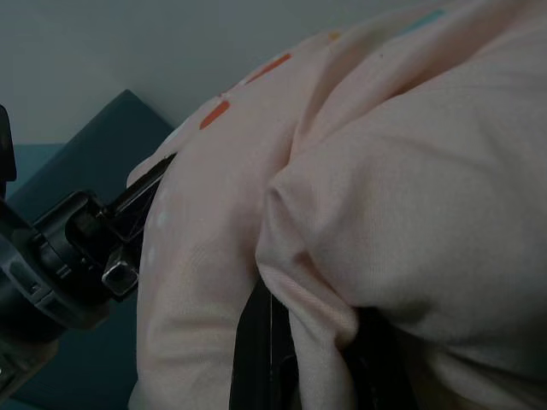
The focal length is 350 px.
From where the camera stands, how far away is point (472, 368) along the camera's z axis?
0.07 meters

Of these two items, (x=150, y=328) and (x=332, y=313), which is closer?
(x=332, y=313)

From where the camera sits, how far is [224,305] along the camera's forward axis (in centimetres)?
9.6

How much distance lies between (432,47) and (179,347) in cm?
10.3

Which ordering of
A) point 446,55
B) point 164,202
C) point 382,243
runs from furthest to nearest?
1. point 164,202
2. point 446,55
3. point 382,243

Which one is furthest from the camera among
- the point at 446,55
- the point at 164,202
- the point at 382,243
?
the point at 164,202

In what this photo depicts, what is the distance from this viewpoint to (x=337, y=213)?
0.204 feet

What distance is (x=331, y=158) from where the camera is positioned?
6.8 centimetres

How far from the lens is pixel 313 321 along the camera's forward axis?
0.06m

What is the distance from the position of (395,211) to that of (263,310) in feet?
0.11

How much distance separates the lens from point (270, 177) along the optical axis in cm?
9.8

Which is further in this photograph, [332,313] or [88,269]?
[88,269]

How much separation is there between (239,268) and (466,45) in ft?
0.27

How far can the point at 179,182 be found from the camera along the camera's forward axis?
126 mm

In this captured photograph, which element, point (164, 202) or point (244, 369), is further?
point (164, 202)

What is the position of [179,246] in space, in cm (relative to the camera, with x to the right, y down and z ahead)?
(-2.8, 1.4, 10.4)

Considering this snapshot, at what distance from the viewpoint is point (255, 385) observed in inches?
2.39

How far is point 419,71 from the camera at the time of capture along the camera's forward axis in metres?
0.09

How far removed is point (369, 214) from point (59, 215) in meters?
0.14

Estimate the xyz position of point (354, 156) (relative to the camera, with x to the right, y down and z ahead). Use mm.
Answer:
(16, -9, 65)

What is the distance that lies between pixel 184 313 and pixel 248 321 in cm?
2.9

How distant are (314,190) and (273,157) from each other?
1.37 inches

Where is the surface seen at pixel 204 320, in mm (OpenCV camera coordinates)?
(-19, 33, 95)
